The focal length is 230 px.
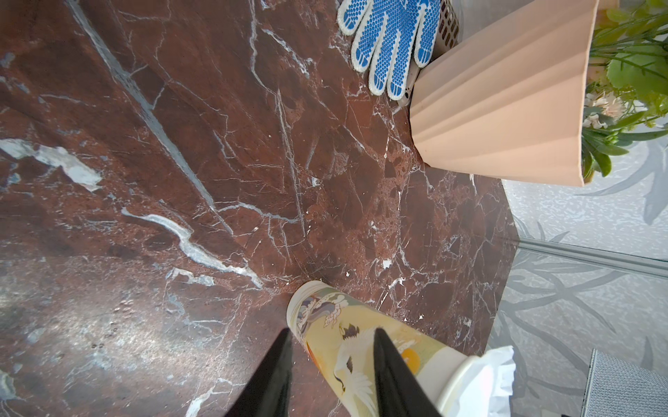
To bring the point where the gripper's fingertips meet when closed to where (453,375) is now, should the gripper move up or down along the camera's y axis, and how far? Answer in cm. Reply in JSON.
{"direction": "down", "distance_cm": 3.6}

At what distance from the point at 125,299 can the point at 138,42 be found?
170 millimetres

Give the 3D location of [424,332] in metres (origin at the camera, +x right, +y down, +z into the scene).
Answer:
(0.177, 0.223, 0.445)

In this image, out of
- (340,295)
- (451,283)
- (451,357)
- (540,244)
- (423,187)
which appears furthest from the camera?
(540,244)

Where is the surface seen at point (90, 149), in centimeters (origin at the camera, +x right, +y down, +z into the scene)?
(-15.7, -3.5, 15.2)

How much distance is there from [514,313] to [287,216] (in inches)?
33.22

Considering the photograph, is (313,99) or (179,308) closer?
(179,308)

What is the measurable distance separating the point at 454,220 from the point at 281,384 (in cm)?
47.6

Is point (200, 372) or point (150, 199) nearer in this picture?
point (150, 199)

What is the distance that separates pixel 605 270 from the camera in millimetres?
658

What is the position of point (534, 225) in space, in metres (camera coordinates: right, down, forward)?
(0.632, 0.052, 0.729)

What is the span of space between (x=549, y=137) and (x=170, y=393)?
0.40 metres

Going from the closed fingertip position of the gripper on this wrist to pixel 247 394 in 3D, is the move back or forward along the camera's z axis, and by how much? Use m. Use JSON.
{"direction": "back", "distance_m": 0.032}

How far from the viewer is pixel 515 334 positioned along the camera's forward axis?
705 mm

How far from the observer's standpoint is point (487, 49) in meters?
0.25

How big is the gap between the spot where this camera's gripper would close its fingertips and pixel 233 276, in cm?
15.1

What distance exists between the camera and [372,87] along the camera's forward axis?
289 mm

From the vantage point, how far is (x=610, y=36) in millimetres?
249

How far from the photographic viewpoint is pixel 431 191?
406 mm

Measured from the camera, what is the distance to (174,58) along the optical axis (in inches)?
6.80

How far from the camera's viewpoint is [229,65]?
0.642 ft

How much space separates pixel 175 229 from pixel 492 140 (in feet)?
1.05

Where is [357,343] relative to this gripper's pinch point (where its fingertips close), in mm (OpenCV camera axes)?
(19, 43, 76)

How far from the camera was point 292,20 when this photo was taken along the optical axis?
0.22 m

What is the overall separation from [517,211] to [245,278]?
82.6 centimetres

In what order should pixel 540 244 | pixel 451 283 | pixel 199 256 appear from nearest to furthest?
pixel 199 256
pixel 451 283
pixel 540 244
